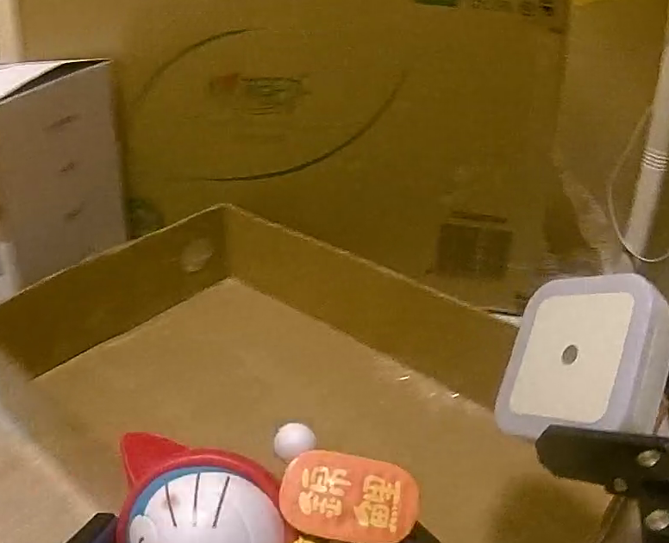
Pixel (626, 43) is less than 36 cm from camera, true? No
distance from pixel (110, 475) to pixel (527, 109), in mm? 336 mm
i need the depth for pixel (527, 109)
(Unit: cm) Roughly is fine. 41 cm
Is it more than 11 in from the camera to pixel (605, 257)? Yes
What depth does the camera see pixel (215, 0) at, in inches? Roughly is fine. 16 in
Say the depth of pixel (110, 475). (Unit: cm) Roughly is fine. 25 cm
